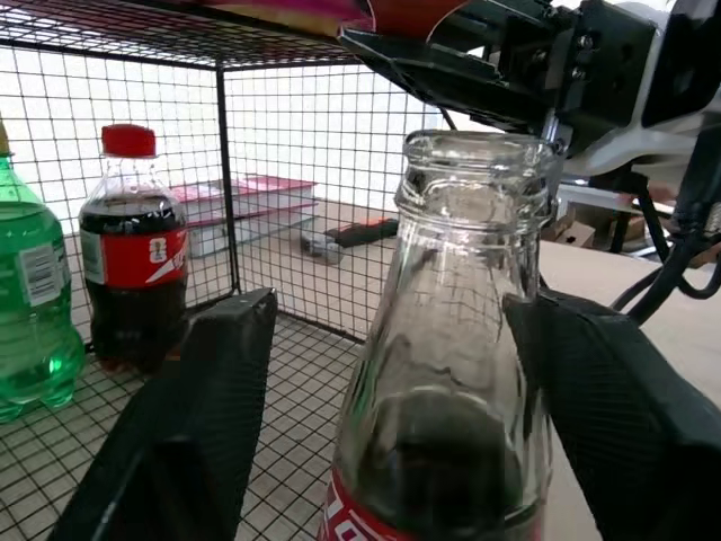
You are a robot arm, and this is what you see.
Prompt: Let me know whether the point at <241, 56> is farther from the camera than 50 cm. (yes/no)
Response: no

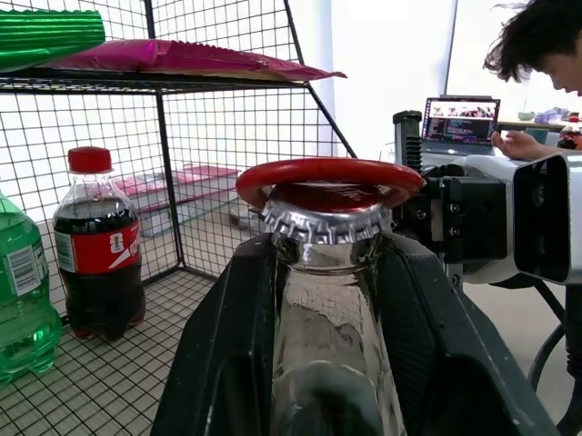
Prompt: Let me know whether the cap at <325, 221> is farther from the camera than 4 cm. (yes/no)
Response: yes

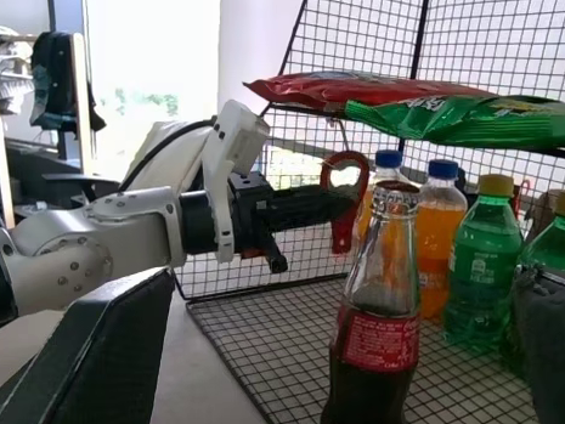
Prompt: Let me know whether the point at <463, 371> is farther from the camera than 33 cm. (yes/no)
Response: yes

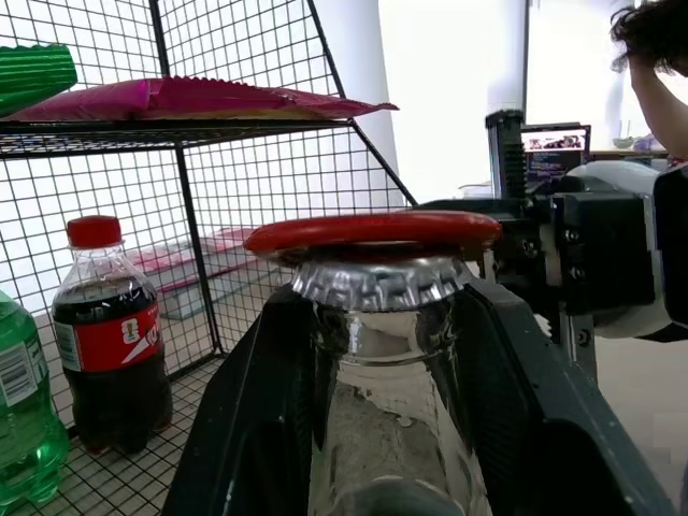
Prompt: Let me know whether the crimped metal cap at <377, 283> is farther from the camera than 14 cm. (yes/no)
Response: no

